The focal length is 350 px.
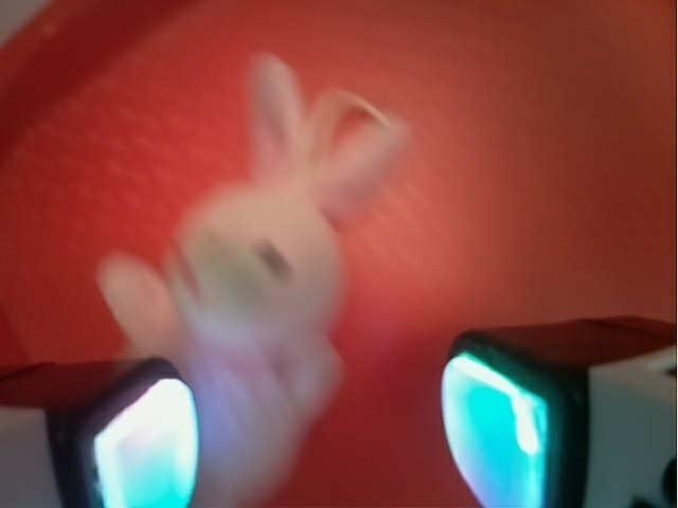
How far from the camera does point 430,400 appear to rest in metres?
0.095

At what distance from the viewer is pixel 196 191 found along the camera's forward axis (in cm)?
9.5

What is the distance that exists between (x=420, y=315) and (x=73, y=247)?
0.099 m

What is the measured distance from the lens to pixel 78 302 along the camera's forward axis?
9.5 centimetres

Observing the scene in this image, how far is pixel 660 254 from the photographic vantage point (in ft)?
0.312

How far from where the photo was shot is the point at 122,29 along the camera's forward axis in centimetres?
9.4

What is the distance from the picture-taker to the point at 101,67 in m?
0.094

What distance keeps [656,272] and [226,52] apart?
0.141 meters

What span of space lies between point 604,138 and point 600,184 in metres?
0.014

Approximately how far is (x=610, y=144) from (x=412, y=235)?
0.216 ft

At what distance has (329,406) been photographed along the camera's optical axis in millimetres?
95

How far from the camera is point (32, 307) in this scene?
95 mm

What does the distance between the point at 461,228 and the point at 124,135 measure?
0.097 metres

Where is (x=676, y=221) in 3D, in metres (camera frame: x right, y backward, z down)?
(0.109, -0.095, -0.011)

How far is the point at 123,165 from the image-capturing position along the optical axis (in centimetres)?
9.5

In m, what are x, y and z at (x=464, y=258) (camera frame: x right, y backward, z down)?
(0.039, -0.095, 0.000)

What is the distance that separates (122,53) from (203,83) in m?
0.026

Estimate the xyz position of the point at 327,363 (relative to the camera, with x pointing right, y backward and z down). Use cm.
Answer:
(0.2, -9.5, 2.8)
